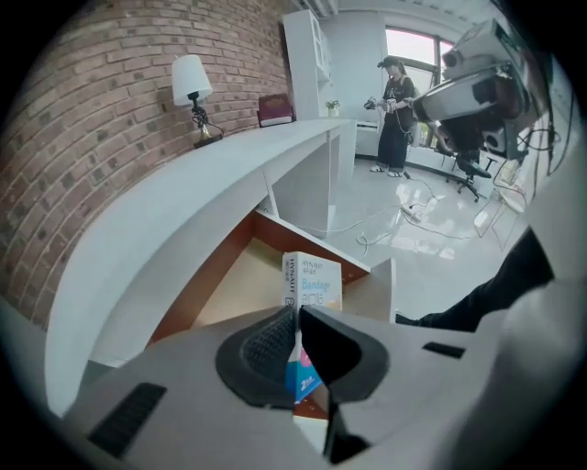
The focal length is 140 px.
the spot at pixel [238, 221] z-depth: 0.191 meters
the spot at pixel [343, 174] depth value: 1.439 meters
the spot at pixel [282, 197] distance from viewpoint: 0.888 meters
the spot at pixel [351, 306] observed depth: 0.273 meters
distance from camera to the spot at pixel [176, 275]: 0.115 meters
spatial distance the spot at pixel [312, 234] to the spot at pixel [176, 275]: 0.945 meters
